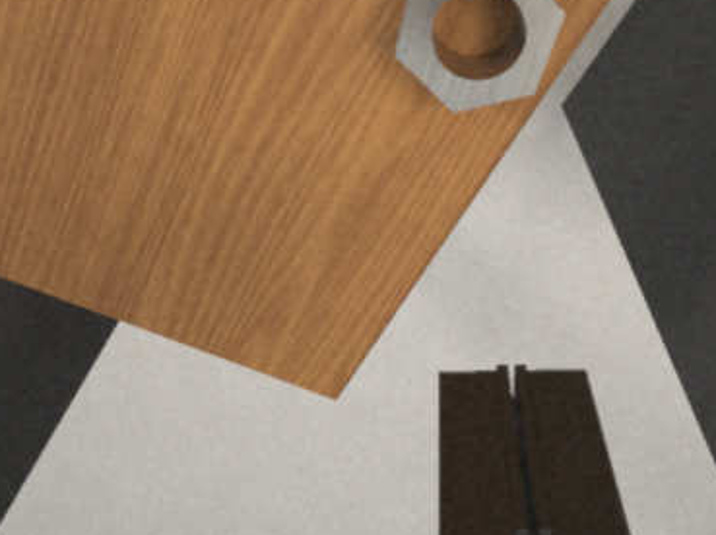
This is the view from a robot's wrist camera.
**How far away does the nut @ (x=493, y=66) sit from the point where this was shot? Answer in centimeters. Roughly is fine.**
18

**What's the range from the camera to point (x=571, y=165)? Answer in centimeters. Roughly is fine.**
86

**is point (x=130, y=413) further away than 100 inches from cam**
no

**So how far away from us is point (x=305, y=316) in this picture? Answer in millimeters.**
253

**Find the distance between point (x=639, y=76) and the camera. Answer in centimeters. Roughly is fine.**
65

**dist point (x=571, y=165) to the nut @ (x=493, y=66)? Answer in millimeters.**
728

